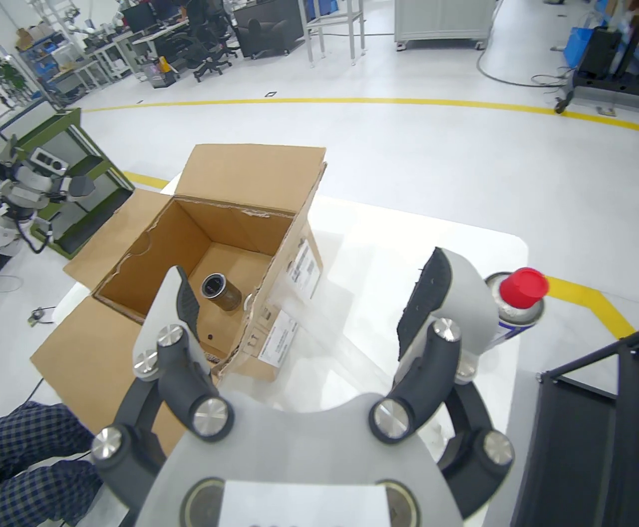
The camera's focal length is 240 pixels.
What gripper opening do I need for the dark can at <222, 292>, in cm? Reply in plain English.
From the image, the width of the dark can at <222, 292> is estimated at 4.7 centimeters.

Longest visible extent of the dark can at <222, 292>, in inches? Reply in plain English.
The object referred to as the dark can at <222, 292> is roughly 3.2 inches long.

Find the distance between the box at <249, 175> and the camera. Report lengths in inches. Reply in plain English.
Seen from the camera, the box at <249, 175> lies at a depth of 16.3 inches.

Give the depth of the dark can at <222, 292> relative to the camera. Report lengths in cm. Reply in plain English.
The distance between the lens and the dark can at <222, 292> is 42.6 centimeters.

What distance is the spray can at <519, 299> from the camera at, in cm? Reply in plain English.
The camera sees the spray can at <519, 299> at a depth of 21.5 centimeters.

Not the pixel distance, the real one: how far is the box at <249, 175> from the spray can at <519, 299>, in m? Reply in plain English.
Measured point to point, the box at <249, 175> and the spray can at <519, 299> are 0.411 meters apart.

